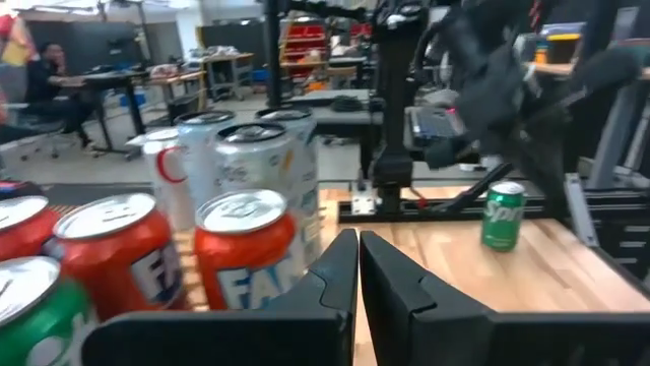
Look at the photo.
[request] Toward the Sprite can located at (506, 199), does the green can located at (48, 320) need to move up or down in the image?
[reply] Up.
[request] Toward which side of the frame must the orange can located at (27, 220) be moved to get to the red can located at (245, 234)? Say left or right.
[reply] Right.
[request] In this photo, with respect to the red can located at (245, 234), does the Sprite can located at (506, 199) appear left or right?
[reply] Right.
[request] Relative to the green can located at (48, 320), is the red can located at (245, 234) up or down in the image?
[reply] Up.
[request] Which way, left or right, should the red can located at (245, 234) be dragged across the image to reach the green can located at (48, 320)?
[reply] Left.
